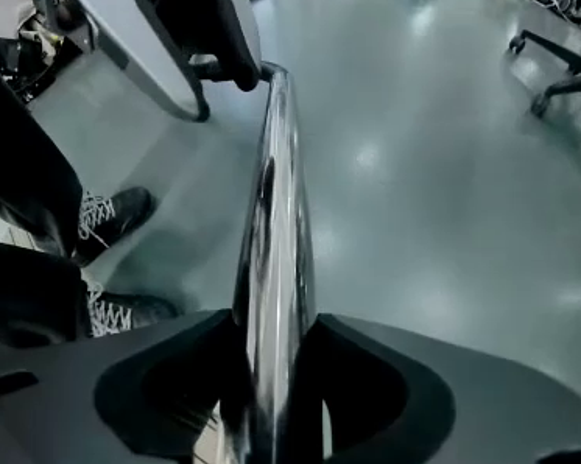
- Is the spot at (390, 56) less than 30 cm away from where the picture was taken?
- No.
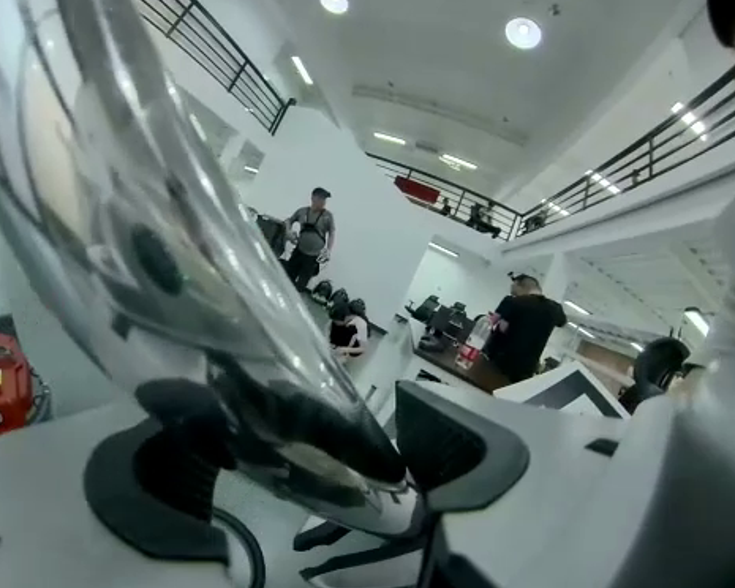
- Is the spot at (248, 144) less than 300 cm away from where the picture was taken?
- No.
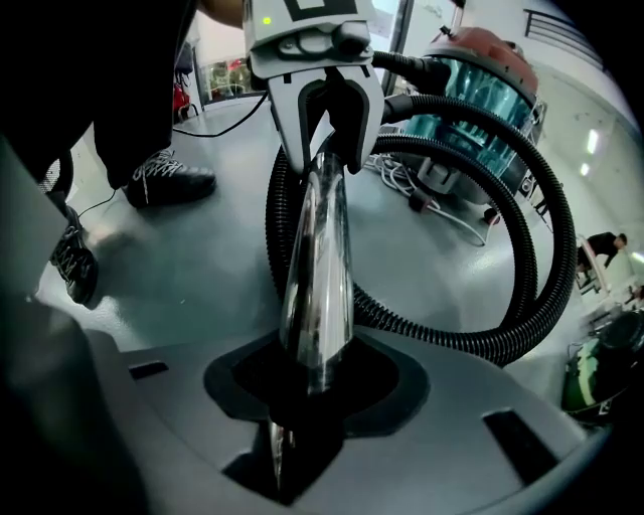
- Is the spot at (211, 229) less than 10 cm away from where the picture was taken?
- No.
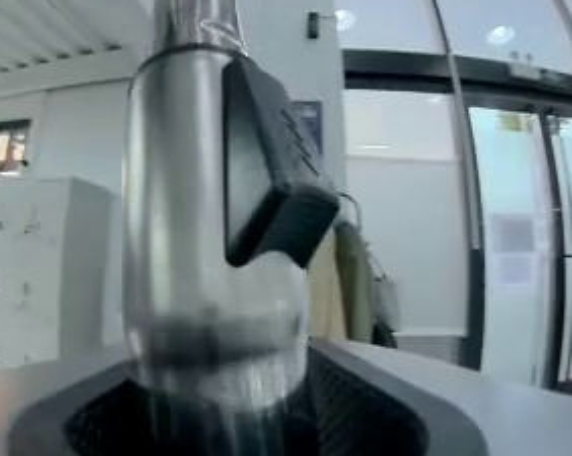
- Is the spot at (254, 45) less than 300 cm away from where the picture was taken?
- Yes.
